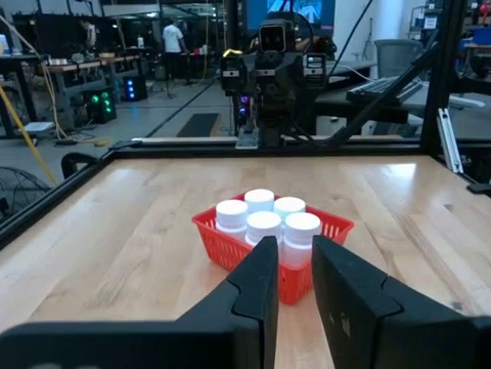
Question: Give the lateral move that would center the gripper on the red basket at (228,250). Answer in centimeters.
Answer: Approximately 4.6 centimeters to the left.

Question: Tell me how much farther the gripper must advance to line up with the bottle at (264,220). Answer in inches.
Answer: Around 8.4 inches forward.

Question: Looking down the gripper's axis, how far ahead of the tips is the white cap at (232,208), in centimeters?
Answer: It's 24.6 centimeters.

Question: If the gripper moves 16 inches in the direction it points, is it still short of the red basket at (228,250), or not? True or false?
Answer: False

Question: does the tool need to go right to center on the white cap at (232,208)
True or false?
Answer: False

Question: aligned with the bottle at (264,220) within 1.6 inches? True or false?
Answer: False

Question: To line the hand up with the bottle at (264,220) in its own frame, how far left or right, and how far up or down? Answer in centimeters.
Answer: The sideways and vertical offset from the gripper's axis to the bottle at (264,220) is 0.8 centimeters to the left and 9.3 centimeters down.

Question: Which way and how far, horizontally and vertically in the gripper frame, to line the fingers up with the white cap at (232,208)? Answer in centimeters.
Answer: Move the gripper 4.4 centimeters to the left and 9.3 centimeters down.

